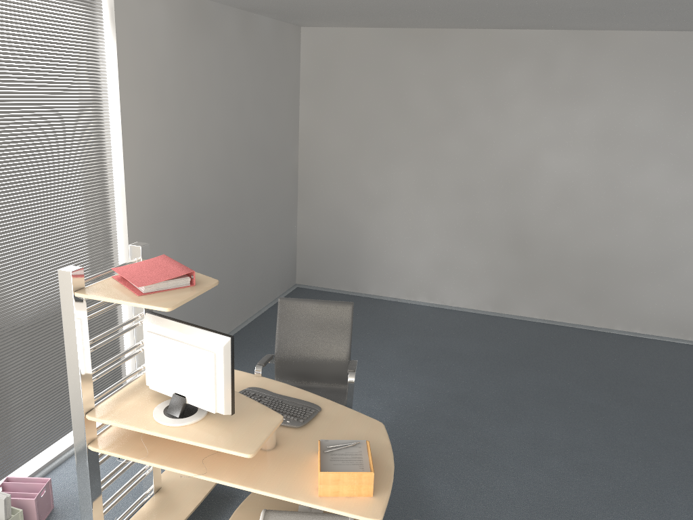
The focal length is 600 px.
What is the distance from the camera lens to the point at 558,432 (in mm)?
4398

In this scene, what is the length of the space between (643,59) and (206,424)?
524 centimetres

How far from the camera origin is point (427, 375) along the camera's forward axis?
5195 millimetres

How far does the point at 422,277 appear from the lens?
270 inches

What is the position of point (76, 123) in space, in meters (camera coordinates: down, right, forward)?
(-0.84, -1.66, 3.69)

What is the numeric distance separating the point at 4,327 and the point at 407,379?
3.06 m

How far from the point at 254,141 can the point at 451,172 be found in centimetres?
212

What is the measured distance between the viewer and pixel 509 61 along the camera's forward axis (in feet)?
19.7

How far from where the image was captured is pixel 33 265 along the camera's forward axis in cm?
352

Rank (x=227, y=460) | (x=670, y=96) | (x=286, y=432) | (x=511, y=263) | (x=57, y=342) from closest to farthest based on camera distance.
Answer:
(x=227, y=460), (x=286, y=432), (x=57, y=342), (x=670, y=96), (x=511, y=263)

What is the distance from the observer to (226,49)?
5.14 m

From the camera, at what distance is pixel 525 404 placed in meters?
4.77

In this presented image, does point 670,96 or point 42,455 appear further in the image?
point 670,96

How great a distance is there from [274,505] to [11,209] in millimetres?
2147

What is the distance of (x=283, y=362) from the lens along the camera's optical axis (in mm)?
3820

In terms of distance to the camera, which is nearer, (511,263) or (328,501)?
(328,501)

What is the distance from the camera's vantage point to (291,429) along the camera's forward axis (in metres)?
2.95

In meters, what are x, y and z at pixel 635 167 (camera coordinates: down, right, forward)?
(-0.91, 2.84, 5.90)

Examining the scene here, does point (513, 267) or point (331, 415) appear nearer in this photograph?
point (331, 415)

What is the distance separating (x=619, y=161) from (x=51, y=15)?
506cm

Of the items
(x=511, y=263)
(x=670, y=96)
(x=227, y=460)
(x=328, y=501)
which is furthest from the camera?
(x=511, y=263)

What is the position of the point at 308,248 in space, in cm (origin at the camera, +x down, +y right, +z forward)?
(-13, -45, 721)

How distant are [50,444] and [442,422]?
8.80 feet
